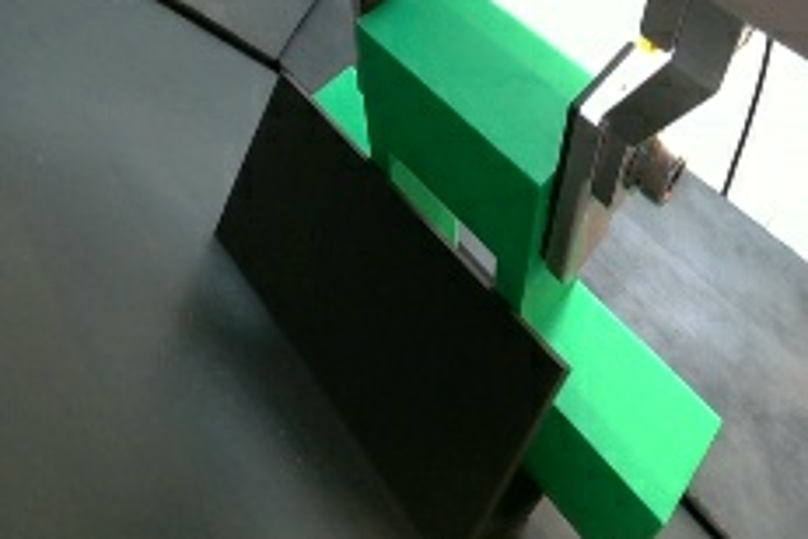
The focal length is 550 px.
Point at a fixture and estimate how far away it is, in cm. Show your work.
Pixel: (365, 334)
Opposite edges: (244, 164), (510, 475)
Apparent span = √((510 - 244)² + (475 - 164)²) = 409 px
Physical span ≈ 11.7 cm
Distance from the camera = focal length · physical span / apparent span = 550 · 11.7 / 409 = 15.7 cm
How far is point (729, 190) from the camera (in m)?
0.49
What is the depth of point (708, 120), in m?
0.57
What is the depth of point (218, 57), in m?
0.41
